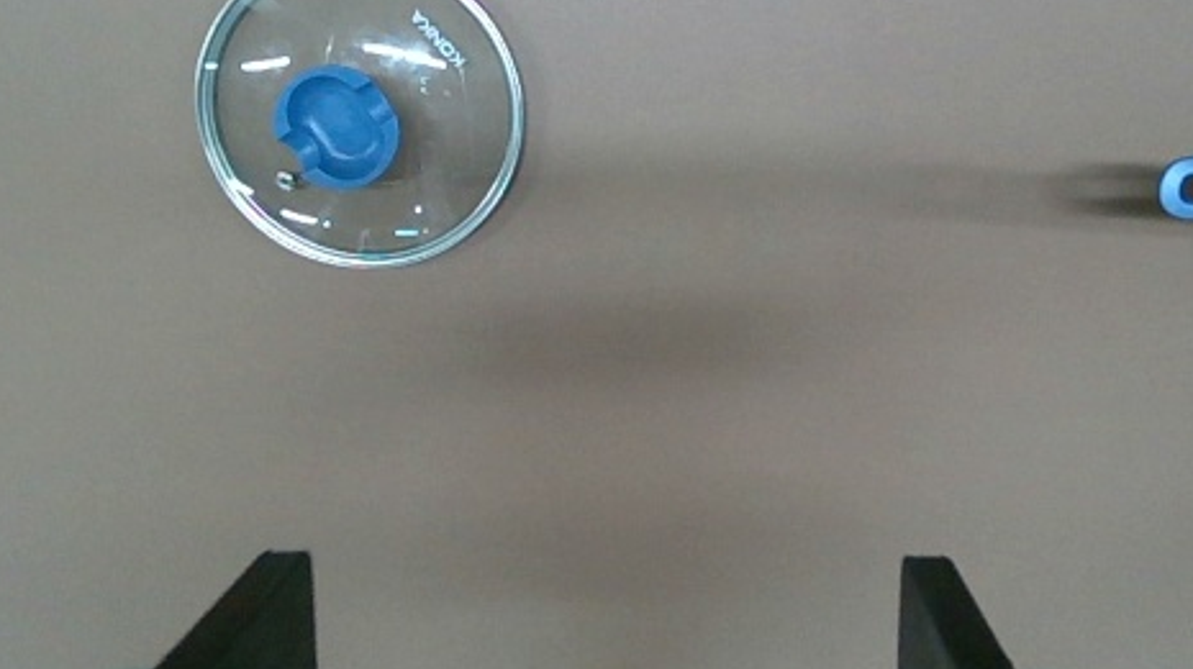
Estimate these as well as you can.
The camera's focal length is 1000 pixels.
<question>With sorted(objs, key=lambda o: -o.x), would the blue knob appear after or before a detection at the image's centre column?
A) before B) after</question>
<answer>B)</answer>
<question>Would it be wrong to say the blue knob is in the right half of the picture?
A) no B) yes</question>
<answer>B)</answer>
